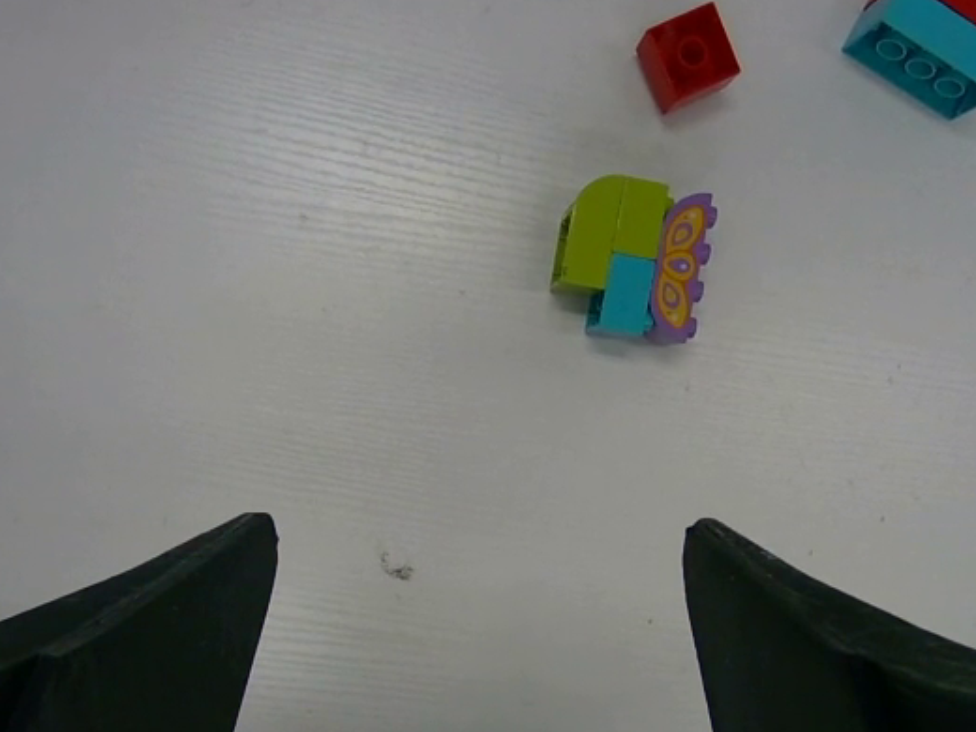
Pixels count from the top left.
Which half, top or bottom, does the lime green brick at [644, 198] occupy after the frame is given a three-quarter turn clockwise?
top
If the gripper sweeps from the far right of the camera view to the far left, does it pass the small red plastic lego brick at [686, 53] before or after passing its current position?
before
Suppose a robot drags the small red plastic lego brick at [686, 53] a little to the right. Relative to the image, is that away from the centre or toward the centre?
away from the centre
